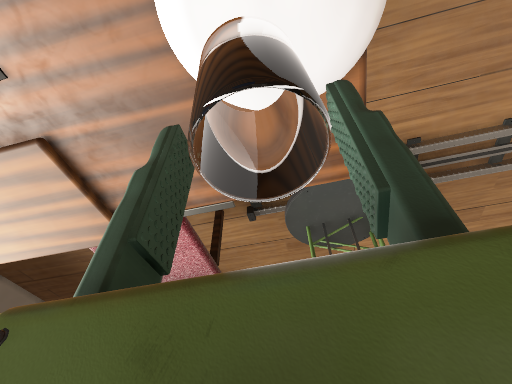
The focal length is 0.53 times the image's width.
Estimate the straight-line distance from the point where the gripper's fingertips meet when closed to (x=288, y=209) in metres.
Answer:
1.144

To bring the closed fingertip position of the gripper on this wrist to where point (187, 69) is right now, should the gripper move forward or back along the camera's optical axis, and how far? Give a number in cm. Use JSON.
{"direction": "forward", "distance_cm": 22.1}

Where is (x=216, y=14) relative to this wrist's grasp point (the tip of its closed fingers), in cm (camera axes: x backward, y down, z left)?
(-17.2, -16.1, 4.4)

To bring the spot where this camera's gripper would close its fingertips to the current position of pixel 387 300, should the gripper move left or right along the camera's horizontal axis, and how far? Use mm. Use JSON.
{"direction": "right", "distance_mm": 20}

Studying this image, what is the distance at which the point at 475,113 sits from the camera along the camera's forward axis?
124.0 cm

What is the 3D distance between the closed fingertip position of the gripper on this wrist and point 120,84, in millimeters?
324

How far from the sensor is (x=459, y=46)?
105.2 centimetres

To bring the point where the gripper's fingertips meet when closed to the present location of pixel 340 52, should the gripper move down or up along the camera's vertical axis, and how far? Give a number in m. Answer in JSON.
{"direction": "up", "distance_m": 0.134}

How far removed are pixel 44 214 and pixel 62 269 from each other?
190.9 cm

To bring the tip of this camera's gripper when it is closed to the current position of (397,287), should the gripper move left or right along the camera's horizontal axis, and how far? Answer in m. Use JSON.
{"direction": "right", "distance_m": 0.022}

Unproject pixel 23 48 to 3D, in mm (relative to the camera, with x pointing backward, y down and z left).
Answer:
(-352, -180, 292)

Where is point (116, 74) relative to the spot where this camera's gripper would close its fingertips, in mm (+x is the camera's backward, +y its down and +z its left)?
(-233, -120, 186)

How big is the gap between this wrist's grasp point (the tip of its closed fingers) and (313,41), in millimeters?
248

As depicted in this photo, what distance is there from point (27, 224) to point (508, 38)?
1.594 metres

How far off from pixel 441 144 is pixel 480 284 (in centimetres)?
152.9

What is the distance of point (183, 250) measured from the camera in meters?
1.171

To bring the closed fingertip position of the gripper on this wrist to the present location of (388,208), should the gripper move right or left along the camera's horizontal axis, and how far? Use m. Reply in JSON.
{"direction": "right", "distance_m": 0.037}

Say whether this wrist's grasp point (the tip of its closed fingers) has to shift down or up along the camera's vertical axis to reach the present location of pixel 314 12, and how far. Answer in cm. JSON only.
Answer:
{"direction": "up", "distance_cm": 16.4}

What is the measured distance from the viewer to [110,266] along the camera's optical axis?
7.8 centimetres

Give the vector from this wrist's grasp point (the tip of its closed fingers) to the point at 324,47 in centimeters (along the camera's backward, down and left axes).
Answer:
(-19.7, -13.7, -8.3)
